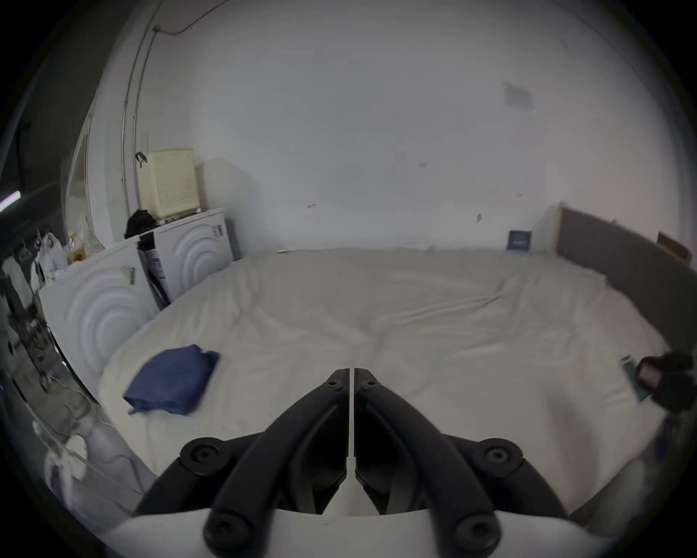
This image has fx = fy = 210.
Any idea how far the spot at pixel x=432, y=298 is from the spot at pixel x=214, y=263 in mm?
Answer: approx. 1204 mm
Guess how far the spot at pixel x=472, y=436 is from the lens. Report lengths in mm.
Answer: approx. 224 mm
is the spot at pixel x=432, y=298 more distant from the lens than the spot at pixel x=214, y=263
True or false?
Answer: false
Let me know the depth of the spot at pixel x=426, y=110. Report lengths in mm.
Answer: approx. 815 mm
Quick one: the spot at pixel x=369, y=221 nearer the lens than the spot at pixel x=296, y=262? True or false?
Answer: false
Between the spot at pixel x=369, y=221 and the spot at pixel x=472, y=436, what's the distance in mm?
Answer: approx. 1093 mm
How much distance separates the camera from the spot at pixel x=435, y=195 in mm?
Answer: approx. 1011 mm
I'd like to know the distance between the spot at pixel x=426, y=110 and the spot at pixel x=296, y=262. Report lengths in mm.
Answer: approx. 1067 mm
